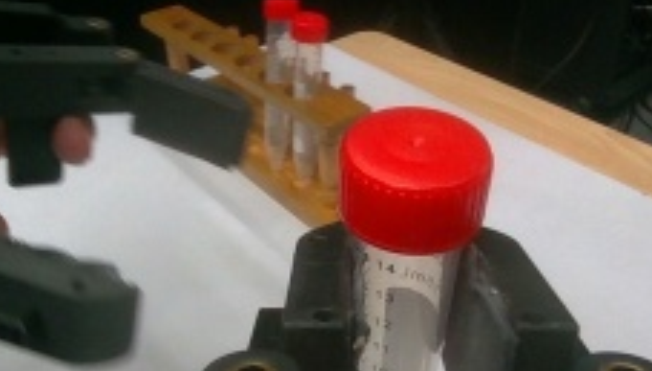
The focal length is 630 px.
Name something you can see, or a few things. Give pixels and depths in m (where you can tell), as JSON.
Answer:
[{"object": "clear tube", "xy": [403, 343]}, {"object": "red cap", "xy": [417, 176], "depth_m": 0.072}]

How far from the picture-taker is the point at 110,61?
200 millimetres

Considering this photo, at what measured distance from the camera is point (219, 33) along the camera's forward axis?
0.478 m

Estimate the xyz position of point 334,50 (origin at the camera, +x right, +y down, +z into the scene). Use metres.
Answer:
(0.010, -0.137, 0.657)

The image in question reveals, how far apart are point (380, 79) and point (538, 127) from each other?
15.2 centimetres

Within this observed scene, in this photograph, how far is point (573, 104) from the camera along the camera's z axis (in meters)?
1.643

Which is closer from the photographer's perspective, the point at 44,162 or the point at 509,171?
the point at 44,162

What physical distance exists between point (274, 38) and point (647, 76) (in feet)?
5.439

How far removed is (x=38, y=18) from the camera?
0.689ft

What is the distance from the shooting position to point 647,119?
1.734 meters

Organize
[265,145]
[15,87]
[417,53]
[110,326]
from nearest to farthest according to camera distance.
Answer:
[110,326]
[15,87]
[265,145]
[417,53]

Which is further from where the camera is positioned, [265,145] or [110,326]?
[265,145]

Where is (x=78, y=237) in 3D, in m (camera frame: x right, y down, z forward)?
(-0.164, 0.035, 0.418)

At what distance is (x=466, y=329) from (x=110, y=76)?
155mm

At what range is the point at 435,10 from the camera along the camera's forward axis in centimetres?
172.6

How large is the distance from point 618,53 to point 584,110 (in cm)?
16.1

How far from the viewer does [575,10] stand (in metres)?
1.485

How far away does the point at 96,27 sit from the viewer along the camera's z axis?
0.219m
